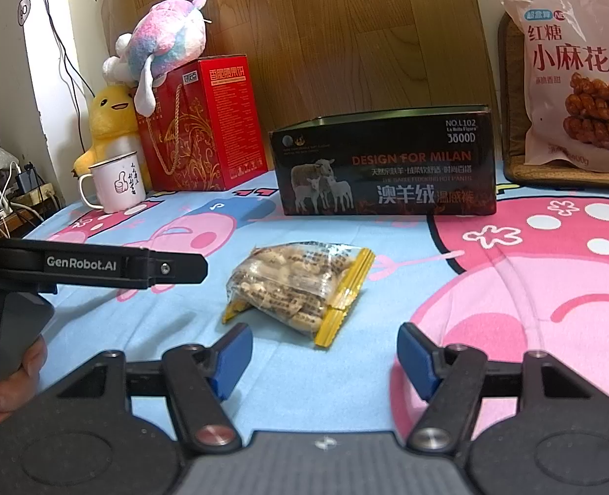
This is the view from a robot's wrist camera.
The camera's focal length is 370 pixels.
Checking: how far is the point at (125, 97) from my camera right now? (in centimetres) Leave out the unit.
57.8
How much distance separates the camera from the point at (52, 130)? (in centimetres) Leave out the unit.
72.0
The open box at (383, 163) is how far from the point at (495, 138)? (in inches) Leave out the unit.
10.4
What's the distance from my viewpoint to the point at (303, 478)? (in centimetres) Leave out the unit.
4.8
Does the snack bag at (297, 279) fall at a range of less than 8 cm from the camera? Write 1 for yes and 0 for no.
0
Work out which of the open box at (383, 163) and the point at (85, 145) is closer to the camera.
open box at (383, 163)
